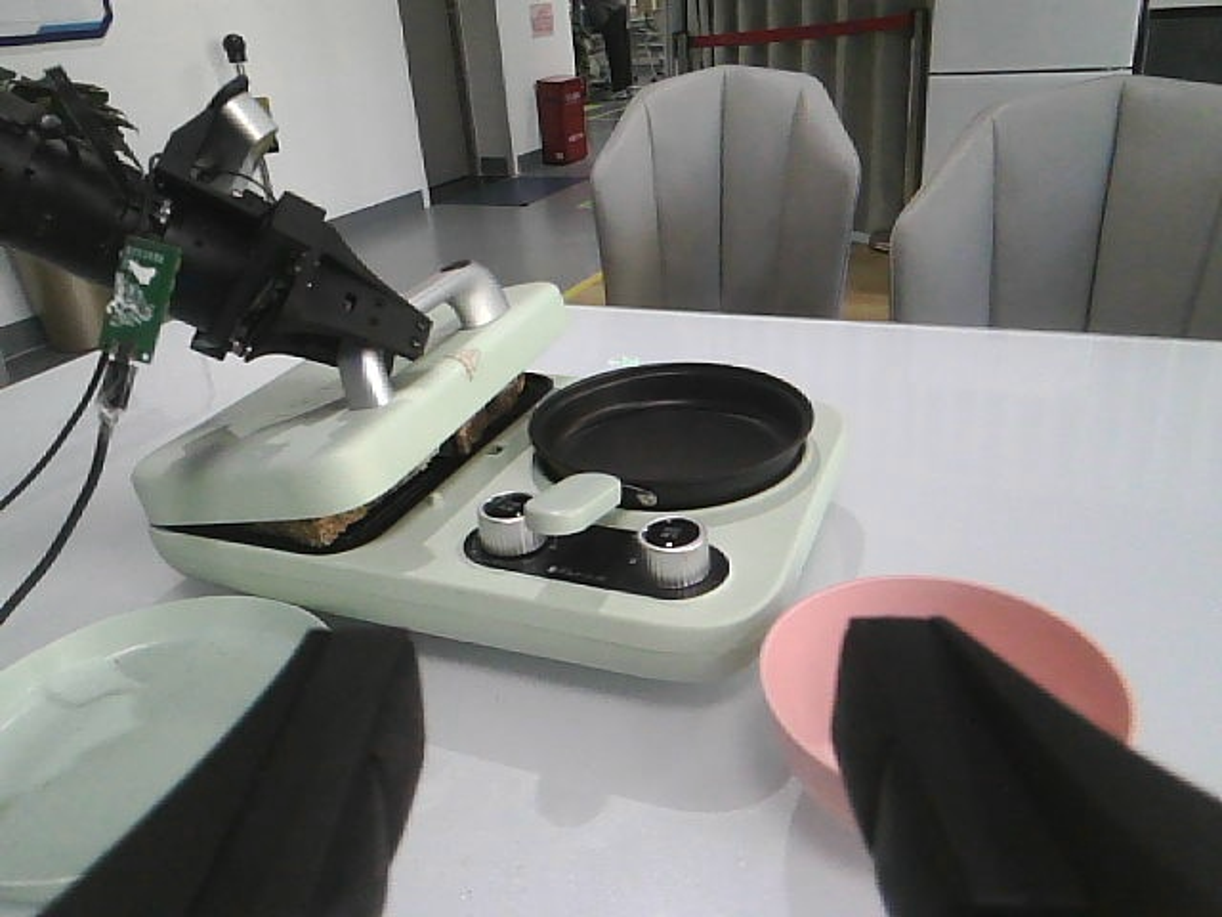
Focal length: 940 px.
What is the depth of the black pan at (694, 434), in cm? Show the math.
True span ≈ 15.5 cm
Edge pixels: (531, 436), (806, 436)
Span in the image = 806 - 531 = 275 px
Distance from the camera = focal length × true span / span in the image = 940 × 15.5 / 275 = 53.0 cm
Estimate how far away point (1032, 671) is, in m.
0.387
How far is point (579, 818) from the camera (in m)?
0.383
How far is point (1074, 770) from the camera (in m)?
0.072
